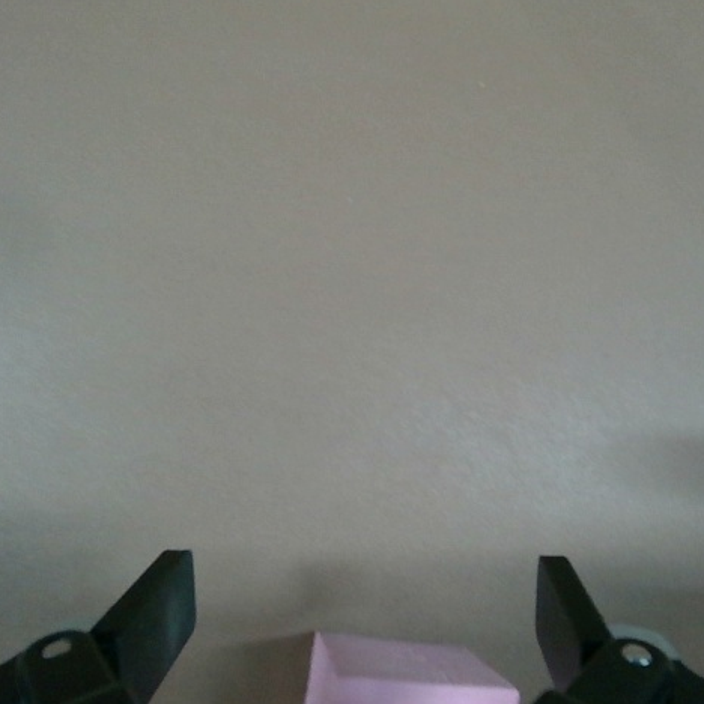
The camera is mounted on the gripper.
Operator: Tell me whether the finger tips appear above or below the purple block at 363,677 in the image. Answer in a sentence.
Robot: The finger tips appear above the purple block at 363,677 in the image.
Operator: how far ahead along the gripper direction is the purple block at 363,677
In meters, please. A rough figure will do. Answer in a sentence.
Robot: The forward offset of the purple block at 363,677 from the gripper's fingertips along the approach axis is 0.01 m.
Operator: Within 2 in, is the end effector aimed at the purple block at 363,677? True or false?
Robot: true
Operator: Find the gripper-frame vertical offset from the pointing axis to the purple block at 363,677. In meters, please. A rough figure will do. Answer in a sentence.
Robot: The TCP, moving up or down in the gripper's own frame to center on the purple block at 363,677, needs to go 0.03 m down.
